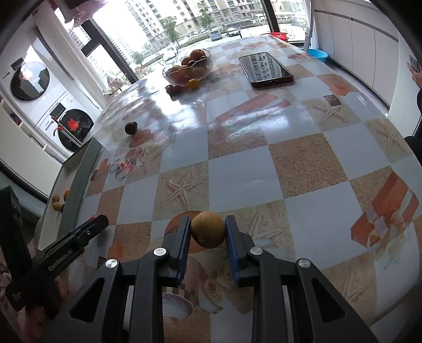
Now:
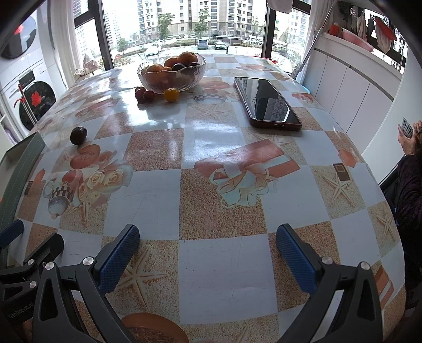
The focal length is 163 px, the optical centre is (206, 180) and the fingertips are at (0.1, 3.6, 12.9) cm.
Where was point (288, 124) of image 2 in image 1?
[281, 78]
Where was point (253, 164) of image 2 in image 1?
[254, 108]
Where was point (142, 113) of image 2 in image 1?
[175, 102]
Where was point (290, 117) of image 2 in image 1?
[283, 73]
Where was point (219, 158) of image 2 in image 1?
[231, 111]
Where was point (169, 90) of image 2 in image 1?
[190, 81]
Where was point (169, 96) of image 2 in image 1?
[191, 85]
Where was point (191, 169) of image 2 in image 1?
[213, 122]
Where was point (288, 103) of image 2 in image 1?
[281, 64]
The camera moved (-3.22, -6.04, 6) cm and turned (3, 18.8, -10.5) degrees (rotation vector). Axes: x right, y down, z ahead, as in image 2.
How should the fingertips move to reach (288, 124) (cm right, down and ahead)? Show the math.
Match in image 1: (281, 78)
Lens distortion: too large to triangulate
Depth ≈ 17.8 cm
Right of the camera ≈ 10.4 cm
Down from the camera ≈ -7.0 cm
Offset = (right, down, depth) - fingertips = (10.4, -7.0, 17.8) - (0.1, 3.6, 12.9) = (10.3, -10.6, 4.9) cm
If I closed now, would that point be between the fingertips? no
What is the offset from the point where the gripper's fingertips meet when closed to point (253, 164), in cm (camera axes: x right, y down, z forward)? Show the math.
Match in image 1: (254, 108)
Lens distortion: too large to triangulate
Depth ≈ 14.9 cm
Right of the camera = (x - centre x) · depth / focal length = (253 - 206) · 14.9 / 163 = 4.3 cm
Down from the camera = (y - centre y) · depth / focal length = (164 - 180) · 14.9 / 163 = -1.5 cm
Offset = (right, down, depth) - fingertips = (4.3, -1.5, 14.9) - (0.1, 3.6, 12.9) = (4.2, -5.1, 2.0) cm
If I closed now, would that point be between the fingertips? no
